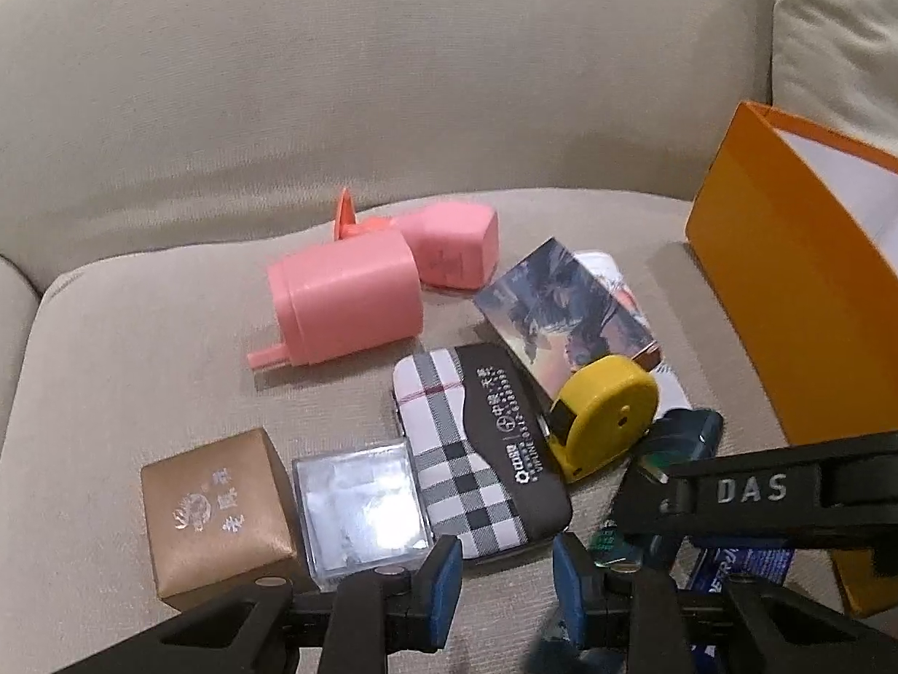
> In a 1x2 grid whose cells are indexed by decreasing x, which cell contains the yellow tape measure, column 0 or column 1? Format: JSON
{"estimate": "column 0"}
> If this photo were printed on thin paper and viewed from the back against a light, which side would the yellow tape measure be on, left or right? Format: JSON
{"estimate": "left"}
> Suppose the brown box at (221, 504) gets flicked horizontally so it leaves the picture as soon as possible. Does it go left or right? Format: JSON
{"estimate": "left"}
